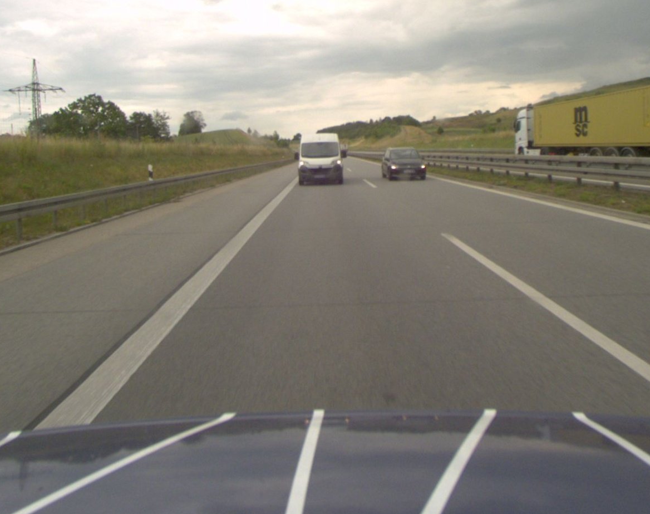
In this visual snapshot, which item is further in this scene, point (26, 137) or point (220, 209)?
point (26, 137)

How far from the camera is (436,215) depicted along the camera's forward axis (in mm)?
12225

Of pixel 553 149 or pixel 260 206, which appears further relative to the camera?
pixel 553 149

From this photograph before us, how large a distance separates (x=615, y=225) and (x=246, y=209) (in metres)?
9.36

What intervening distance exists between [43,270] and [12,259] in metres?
1.72

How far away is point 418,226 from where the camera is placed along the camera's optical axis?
10.8 meters

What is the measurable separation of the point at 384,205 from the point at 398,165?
13846mm

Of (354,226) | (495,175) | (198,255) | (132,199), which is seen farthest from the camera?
(495,175)

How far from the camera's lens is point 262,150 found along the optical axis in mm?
73339

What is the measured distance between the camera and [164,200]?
18.1 meters

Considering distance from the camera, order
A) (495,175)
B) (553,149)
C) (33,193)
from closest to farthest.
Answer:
1. (33,193)
2. (495,175)
3. (553,149)

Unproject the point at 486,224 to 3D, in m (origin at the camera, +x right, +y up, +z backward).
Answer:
(3.42, 0.74, -10.83)

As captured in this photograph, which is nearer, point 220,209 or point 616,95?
point 220,209

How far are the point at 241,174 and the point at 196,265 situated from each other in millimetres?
31554

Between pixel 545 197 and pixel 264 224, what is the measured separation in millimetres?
8932

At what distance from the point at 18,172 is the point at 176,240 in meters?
7.71

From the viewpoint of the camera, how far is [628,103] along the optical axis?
22.2 metres

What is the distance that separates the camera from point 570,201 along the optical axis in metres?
14.1

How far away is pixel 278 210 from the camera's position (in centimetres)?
1434

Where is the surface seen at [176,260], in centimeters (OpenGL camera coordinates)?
(-235, -3, -815)

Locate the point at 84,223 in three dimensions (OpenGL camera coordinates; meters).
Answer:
(-6.01, 0.86, -12.65)

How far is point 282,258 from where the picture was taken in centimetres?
805

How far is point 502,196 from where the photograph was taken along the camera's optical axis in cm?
1630
